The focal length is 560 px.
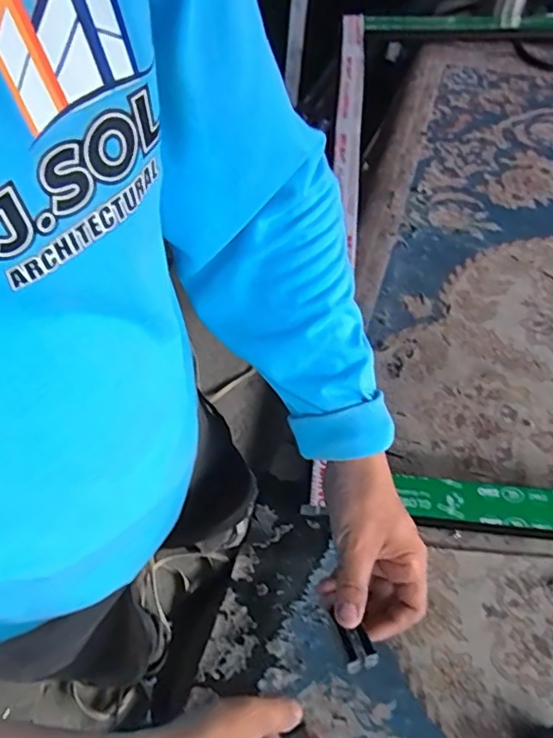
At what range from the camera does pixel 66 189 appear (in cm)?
21.9

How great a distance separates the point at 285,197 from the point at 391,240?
0.470 m

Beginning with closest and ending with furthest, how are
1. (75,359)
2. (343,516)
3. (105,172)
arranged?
(105,172), (75,359), (343,516)

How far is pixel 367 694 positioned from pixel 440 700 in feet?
0.201

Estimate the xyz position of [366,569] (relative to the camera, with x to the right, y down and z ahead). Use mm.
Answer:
(63, 143, 403)

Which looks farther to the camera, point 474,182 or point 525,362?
point 474,182

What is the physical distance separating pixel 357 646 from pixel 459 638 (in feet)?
0.538

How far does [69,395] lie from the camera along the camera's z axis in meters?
0.280

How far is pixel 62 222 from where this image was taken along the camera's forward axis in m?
0.225

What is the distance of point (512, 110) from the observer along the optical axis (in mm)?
1009

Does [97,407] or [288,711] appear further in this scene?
[288,711]

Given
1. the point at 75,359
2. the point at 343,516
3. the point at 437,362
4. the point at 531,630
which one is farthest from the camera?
the point at 437,362

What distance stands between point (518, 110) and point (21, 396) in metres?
1.026

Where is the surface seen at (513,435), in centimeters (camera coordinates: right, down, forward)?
(25.6, 7.3, 63.1)

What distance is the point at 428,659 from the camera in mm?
496

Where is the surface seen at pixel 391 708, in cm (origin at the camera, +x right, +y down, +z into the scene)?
(9.6, 28.5, 47.2)

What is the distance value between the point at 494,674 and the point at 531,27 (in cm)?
112.2

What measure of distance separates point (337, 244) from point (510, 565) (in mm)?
356

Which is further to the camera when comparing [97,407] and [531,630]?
[531,630]

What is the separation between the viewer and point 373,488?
41.6 cm

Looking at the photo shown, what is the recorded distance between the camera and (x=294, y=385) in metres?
0.420

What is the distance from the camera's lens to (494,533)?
0.550 meters

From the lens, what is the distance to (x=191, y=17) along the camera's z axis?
24.8 cm
